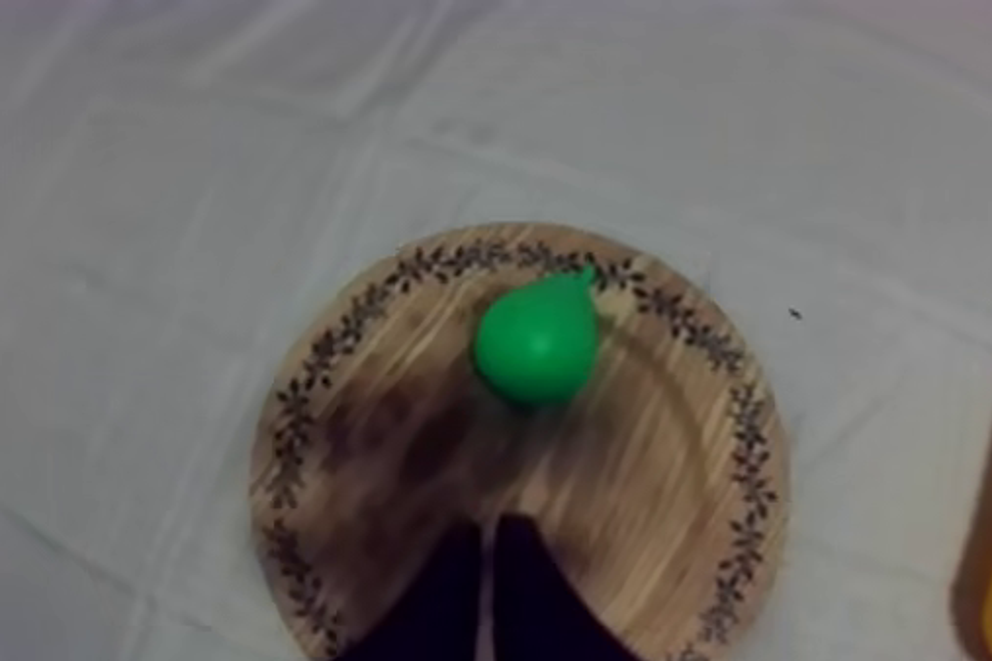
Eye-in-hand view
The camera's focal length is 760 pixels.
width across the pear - 7.0 centimetres
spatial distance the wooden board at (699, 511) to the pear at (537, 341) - 13.6 centimetres
